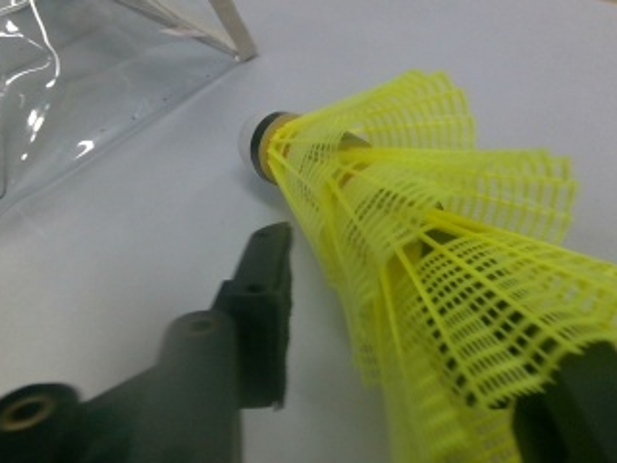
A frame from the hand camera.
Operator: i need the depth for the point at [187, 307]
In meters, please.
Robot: Approx. 0.136m.
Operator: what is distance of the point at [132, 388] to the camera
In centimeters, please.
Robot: Approx. 6.2cm.
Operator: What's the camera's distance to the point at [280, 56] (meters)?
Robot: Approx. 0.222m.
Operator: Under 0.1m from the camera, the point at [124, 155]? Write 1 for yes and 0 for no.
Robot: 0
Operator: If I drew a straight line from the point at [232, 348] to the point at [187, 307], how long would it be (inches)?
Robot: Approx. 3.0in.
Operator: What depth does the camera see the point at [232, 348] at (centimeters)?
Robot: Approx. 6.4cm.
